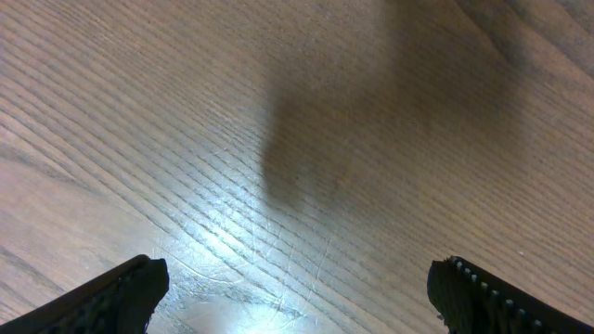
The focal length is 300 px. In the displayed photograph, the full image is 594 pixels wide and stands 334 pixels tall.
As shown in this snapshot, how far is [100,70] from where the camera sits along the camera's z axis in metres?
0.17

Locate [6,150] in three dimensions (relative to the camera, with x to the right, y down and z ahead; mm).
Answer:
(-173, -10, 177)

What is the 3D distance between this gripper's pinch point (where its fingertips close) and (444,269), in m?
0.04

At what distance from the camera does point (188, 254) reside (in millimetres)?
180

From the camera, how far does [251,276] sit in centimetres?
18.0

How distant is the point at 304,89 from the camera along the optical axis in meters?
0.17

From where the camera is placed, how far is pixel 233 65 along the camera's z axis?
16.6 cm

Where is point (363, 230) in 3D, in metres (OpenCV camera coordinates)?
(0.037, 0.036, 0.174)

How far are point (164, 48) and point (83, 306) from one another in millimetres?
143

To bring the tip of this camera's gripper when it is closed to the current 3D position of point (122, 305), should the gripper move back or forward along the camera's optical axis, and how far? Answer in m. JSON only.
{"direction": "back", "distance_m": 0.022}

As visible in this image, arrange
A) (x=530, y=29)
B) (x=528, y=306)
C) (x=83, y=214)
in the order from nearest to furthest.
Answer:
1. (x=528, y=306)
2. (x=530, y=29)
3. (x=83, y=214)

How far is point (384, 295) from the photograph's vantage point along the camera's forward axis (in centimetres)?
17.8

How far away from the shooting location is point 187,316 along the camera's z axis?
18.5 centimetres

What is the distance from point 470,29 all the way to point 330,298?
169 millimetres

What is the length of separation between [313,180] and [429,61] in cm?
9.0

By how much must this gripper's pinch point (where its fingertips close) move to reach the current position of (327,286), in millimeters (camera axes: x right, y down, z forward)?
(18, 37, 83)

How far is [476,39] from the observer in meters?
0.16

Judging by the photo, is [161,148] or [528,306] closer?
[528,306]

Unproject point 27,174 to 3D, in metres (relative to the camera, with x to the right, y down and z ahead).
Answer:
(-0.163, 0.005, 0.178)

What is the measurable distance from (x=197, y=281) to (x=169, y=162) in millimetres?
73

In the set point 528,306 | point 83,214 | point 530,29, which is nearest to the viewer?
point 528,306

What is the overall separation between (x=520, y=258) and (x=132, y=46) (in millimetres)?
251

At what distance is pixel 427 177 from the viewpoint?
0.554ft

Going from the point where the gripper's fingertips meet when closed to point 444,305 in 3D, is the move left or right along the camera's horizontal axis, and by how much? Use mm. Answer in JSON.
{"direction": "right", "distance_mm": 43}

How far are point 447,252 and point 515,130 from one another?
0.255 ft

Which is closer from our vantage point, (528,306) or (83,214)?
(528,306)

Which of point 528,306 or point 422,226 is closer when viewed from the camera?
point 528,306
